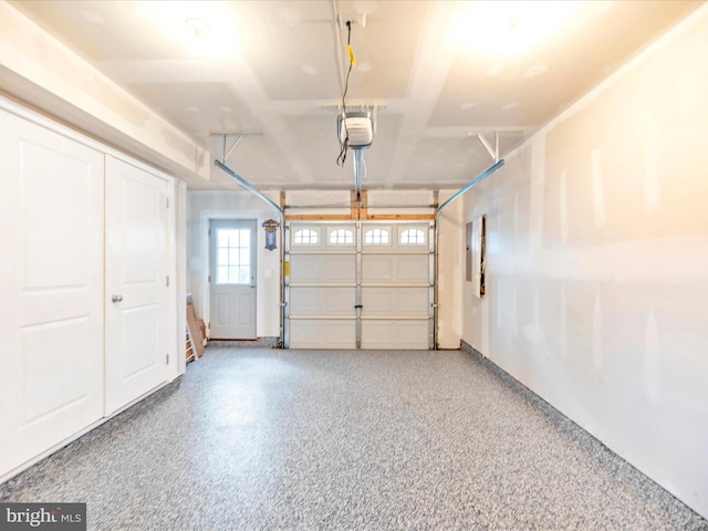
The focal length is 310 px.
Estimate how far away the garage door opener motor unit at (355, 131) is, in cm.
223.6
